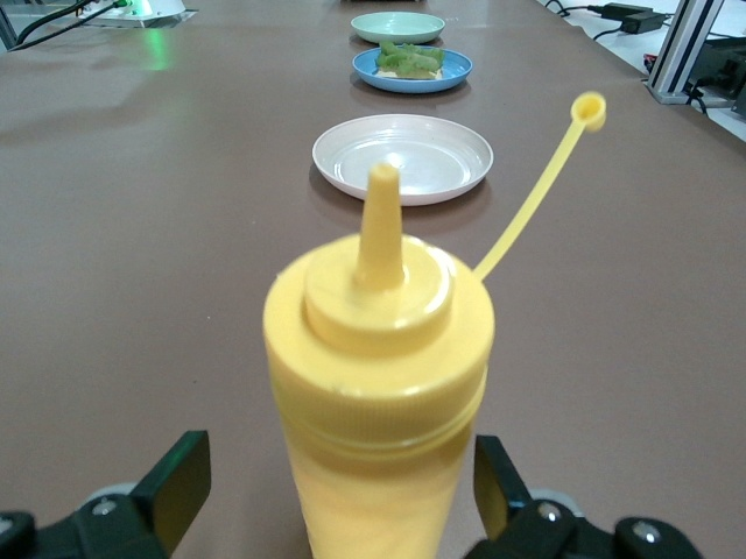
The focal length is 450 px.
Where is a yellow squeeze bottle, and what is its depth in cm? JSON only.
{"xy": [379, 320], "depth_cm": 9.9}
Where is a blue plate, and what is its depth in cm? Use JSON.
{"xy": [457, 66], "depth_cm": 75.3}
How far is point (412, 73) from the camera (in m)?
0.71
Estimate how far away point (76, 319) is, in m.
0.34
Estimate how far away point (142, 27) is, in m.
1.01
